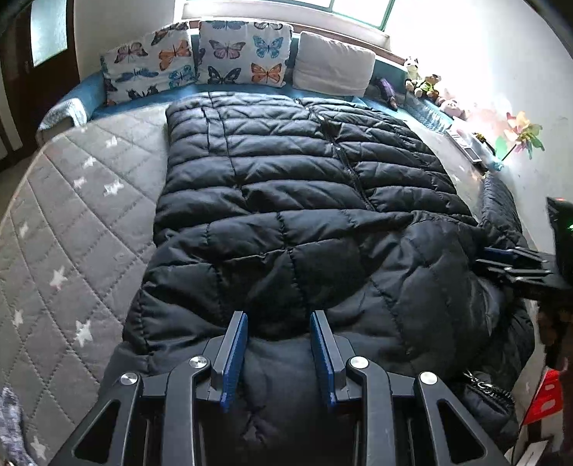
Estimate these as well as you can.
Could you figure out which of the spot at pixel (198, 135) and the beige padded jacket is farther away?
There isn't a beige padded jacket in this view.
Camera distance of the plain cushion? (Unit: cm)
approx. 133.6cm
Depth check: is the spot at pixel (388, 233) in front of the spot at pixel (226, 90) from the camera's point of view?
yes
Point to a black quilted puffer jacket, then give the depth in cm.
(278, 180), 22.3cm
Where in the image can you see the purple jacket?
I don't see any purple jacket in this image.
